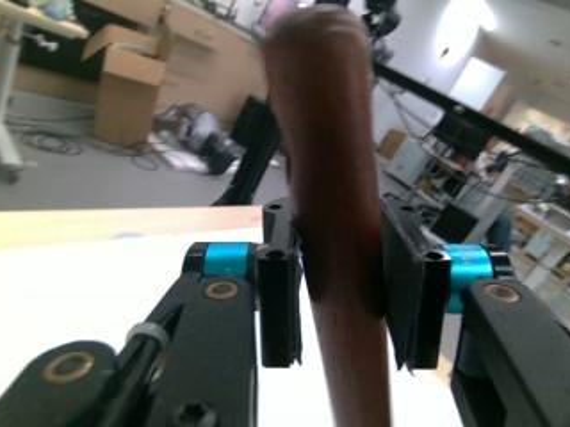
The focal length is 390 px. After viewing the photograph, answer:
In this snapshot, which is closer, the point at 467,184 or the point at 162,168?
the point at 162,168

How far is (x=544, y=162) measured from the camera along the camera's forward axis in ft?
3.004

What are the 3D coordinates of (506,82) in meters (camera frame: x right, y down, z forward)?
(2.943, -1.738, 4.976)

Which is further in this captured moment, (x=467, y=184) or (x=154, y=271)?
(x=467, y=184)

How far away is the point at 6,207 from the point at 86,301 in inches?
49.95

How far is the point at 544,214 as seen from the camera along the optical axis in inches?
115.36

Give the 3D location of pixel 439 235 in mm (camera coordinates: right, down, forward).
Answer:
(1372, 198, 3382)

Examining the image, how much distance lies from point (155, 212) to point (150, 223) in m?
0.043

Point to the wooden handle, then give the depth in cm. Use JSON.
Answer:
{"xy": [325, 134], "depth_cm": 7.8}

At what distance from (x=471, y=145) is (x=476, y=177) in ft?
1.093

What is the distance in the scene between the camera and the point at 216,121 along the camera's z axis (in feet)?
8.455

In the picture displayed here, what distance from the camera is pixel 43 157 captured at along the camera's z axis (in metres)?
1.747

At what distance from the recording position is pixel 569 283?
4.351m

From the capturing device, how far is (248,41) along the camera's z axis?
3.002 meters

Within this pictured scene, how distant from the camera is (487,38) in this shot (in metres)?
4.949

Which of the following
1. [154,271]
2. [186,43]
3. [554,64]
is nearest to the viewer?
[154,271]

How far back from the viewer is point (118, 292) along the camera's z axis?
0.388 meters

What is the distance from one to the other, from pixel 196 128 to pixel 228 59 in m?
0.824
